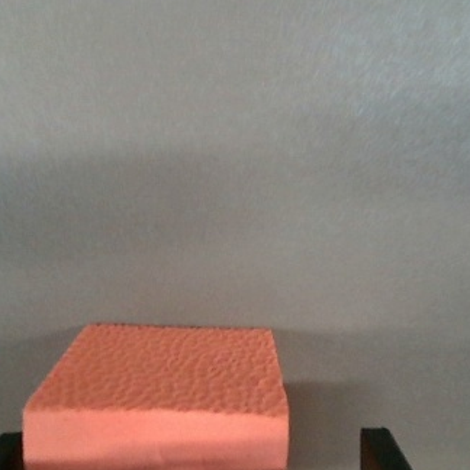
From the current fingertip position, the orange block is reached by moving 0.6 centimetres left, 2.1 centimetres up and 3.6 centimetres back.
